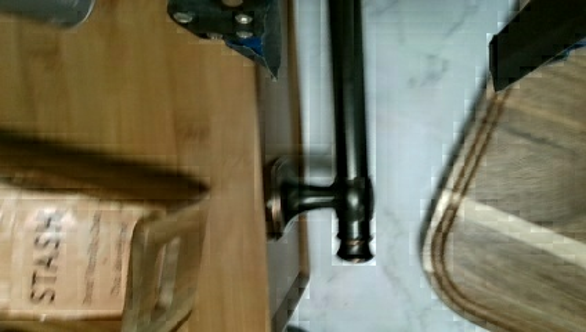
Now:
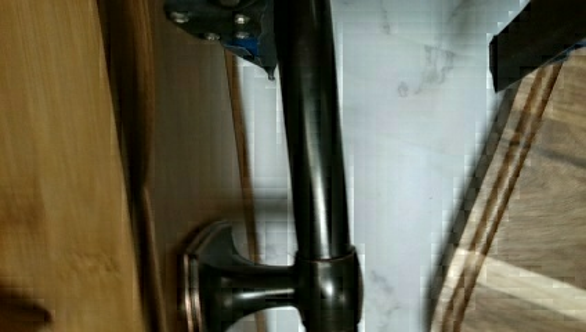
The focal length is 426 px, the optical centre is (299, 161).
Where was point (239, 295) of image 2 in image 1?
[303, 198]
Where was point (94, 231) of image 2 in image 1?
[238, 143]
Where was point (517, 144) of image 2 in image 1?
[487, 122]
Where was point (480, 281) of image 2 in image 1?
[459, 214]
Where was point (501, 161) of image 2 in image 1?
[476, 133]
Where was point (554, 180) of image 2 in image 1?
[512, 147]
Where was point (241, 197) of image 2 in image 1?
[293, 149]
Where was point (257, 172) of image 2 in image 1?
[308, 136]
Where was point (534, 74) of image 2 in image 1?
hidden
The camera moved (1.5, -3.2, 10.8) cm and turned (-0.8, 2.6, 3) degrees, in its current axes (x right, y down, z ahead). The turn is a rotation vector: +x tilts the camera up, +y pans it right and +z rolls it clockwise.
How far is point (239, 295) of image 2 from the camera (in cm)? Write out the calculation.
In image 1: (303, 198)
Lens distortion: small
Corrected for the turn = (303, 198) rotated by (0.8, -2.6, -3) degrees = (285, 192)
Parallax in y = 192 - 295 = -103 px
Pixels from centre = 192 - 161 = 31 px
Depth = (focal length * move down - pixels from centre * move ahead) / parallax = (426 * (-3.2) - 31 * 10.8) / (-103) = (-1363.2 - 334.8) / (-103) = -1698 / (-103) = 16.5 cm
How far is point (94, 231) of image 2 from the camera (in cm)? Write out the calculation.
In image 1: (238, 143)
Lens distortion: small
Corrected for the turn = (238, 143) rotated by (0.8, -2.6, -3) degrees = (217, 141)
Parallax in x = 217 - 94 = 123 px
Pixels from centre = 217 - 299 = -82 px
Depth = (focal length * move right - pixels from centre * move ahead) / parallax = (426 * 1.5 - (-82) * 10.8) / 123 = (639 - (-885.6)) / 123 = 1524.6 / 123 = 12.4 cm
